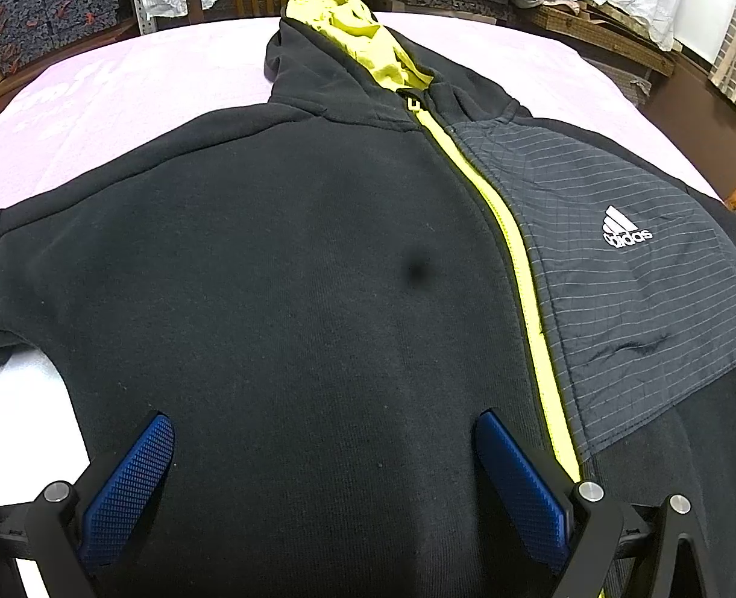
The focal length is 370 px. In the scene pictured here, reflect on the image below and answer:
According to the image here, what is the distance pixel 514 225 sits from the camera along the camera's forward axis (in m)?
0.162

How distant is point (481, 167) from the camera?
0.189 meters

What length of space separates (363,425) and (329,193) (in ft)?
0.342

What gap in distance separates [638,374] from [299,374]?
0.144 m

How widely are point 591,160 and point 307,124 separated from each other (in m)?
0.179

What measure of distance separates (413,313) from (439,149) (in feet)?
0.364

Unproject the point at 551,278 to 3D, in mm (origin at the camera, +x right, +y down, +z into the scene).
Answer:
(81, -9, 151)

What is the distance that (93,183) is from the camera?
0.156 meters

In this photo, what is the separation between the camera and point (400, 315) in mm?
133

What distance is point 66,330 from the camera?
112 mm

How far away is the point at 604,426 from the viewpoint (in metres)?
0.117

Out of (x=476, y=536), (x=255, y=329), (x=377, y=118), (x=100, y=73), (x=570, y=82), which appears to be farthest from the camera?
(x=570, y=82)

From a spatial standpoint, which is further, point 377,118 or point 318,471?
point 377,118

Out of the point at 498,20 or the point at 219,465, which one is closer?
the point at 219,465

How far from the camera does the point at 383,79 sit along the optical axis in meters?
0.245

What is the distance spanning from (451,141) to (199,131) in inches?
5.77

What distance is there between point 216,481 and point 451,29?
557 millimetres

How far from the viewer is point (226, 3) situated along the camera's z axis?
64.0 cm

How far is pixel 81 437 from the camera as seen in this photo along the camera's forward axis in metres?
0.099

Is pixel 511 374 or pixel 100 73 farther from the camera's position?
pixel 100 73

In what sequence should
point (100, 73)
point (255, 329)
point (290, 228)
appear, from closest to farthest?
point (255, 329), point (290, 228), point (100, 73)

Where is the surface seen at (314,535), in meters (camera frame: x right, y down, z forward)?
(-0.013, 0.067, 0.090)

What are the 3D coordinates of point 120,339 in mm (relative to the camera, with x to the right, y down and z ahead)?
(-90, 14, 115)
